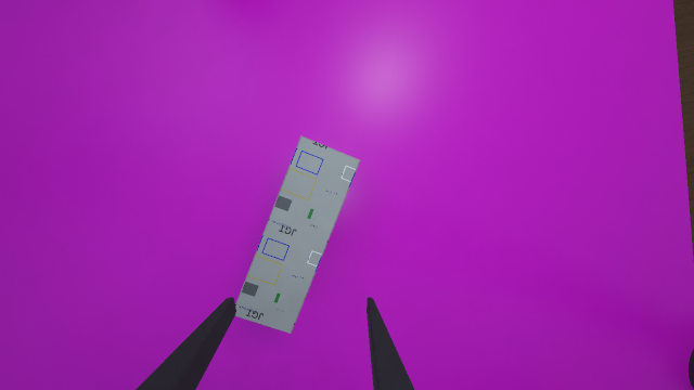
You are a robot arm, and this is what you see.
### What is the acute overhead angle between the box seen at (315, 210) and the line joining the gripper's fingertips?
68 degrees

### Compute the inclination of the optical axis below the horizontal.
83 degrees

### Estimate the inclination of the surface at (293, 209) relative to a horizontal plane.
0 degrees

